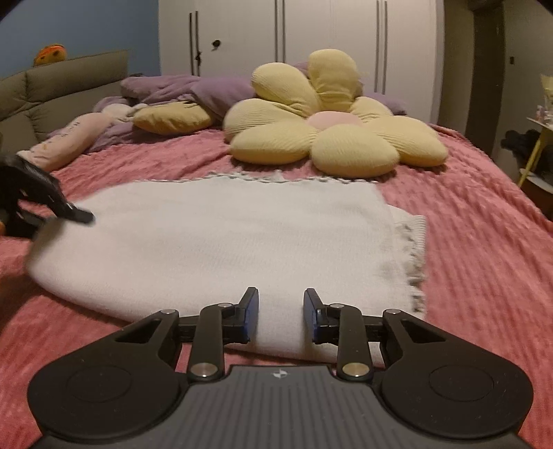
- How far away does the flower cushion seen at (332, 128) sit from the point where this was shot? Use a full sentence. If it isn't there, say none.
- The image puts the flower cushion seen at (332, 128) at a depth of 449mm.
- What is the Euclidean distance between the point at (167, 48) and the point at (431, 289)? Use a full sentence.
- Between the point at (167, 48) and the point at (431, 289), the distance is 2747mm.
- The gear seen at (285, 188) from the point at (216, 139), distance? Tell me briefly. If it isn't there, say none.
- none
